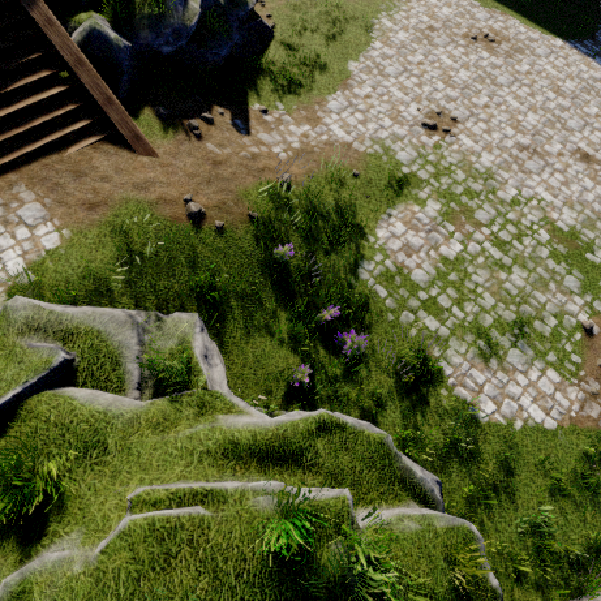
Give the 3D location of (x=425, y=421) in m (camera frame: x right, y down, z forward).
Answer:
(2.56, 2.40, 8.50)

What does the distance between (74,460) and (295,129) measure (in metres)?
9.52

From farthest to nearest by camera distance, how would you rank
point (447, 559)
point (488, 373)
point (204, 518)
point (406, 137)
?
point (406, 137), point (488, 373), point (447, 559), point (204, 518)

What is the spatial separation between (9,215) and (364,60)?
444 inches

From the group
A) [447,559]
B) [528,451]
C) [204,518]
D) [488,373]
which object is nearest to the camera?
[204,518]

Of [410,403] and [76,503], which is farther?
[410,403]

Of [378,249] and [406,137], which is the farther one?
[406,137]

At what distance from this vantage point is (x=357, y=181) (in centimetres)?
1103

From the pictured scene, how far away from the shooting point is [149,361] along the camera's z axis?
6.99 meters

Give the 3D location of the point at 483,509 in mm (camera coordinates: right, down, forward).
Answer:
(3397, 3801, 7839)

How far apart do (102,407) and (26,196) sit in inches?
180

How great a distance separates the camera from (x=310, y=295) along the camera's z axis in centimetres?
954

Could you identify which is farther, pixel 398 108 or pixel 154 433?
pixel 398 108

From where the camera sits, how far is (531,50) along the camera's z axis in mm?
14115

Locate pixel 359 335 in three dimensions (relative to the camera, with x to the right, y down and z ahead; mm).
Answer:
(1330, 735, 9232)

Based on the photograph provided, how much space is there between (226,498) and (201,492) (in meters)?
0.32

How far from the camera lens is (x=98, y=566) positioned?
5039 mm

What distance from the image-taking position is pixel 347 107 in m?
12.3

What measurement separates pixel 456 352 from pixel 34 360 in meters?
7.70

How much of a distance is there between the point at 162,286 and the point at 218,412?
2823 mm

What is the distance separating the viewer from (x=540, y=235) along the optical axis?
10.5 meters

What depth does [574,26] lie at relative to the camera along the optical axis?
15.5 meters

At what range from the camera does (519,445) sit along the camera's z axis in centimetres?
831
